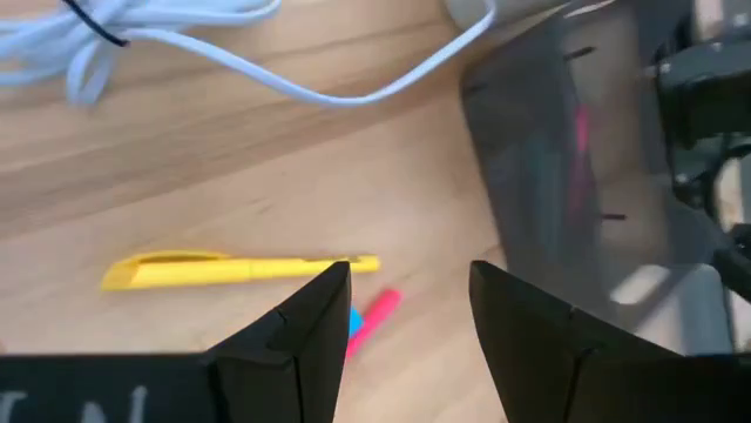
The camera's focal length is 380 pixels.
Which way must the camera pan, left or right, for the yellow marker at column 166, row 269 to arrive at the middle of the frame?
left

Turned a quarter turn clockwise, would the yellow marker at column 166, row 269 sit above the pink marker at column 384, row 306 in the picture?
yes

